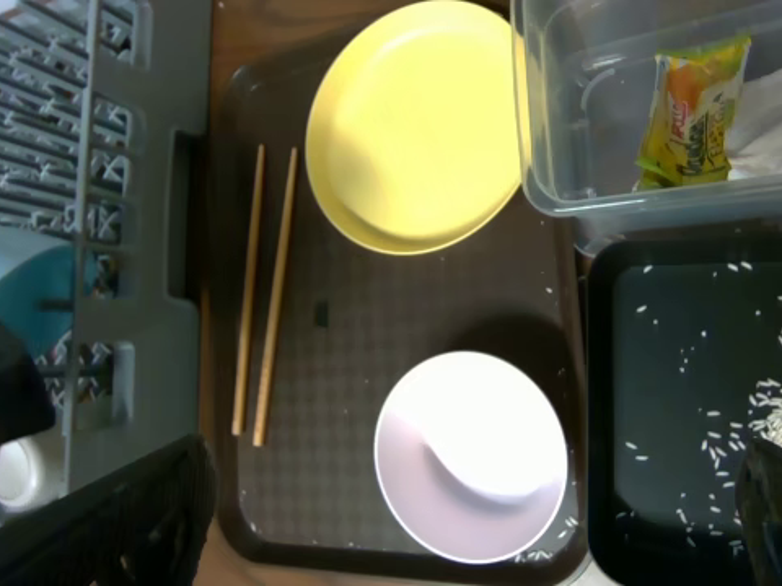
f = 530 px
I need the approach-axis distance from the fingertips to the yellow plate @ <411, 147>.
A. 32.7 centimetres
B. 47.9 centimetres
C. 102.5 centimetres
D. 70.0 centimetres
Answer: A.
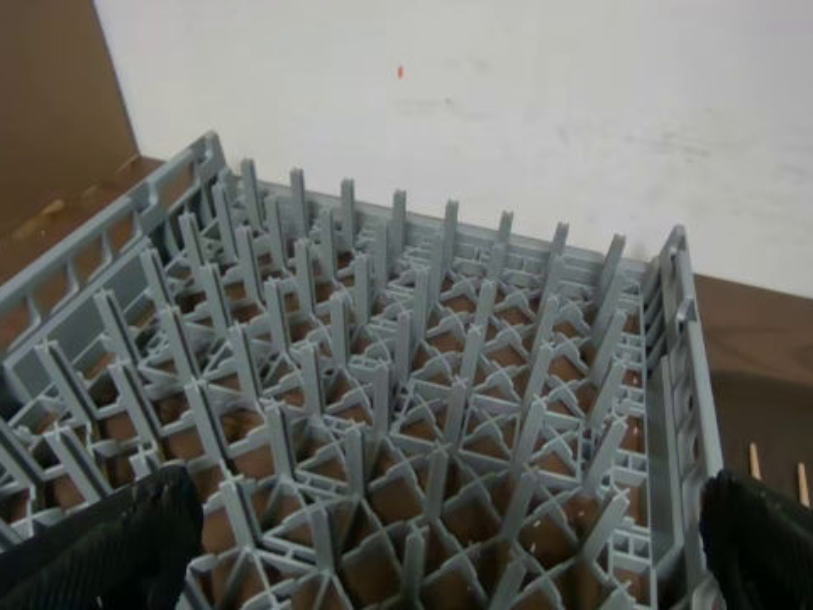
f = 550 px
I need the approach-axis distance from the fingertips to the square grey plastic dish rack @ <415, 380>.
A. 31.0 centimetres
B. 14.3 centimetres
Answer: A.
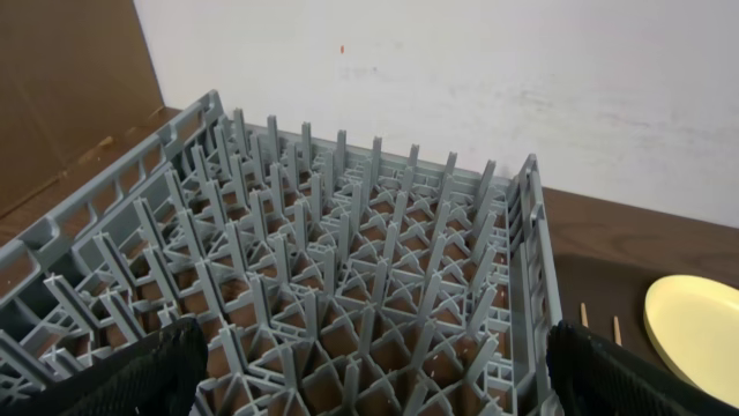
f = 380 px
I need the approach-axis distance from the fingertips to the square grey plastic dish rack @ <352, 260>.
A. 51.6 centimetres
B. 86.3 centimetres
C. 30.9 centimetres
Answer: C.
